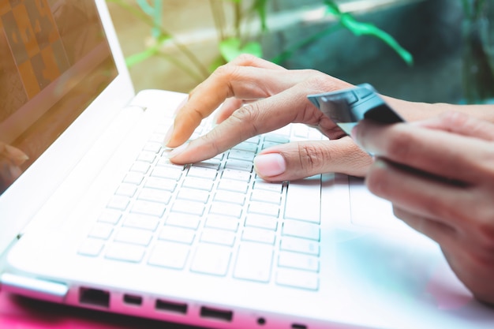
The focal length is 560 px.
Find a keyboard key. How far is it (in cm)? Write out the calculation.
Position in the image: (304, 200)
Opposite edges: (301, 219), (308, 178)
Apparent size = sqrt((308 - 301)**2 + (219 - 178)**2) = 42 px
Physical size ~ 2.1 cm
Depth = focal length * physical size / apparent size = 560 * 2.1 / 42 = 28.0 cm
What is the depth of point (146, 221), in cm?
25.8
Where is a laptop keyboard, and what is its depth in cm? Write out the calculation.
Position in the image: (213, 217)
Opposite edges: (102, 210), (319, 222)
Apparent size = sqrt((319 - 102)**2 + (222 - 210)**2) = 217 px
Physical size ~ 10.2 cm
Depth = focal length * physical size / apparent size = 560 * 10.2 / 217 = 26.3 cm
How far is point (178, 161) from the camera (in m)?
0.298
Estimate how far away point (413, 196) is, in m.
0.226
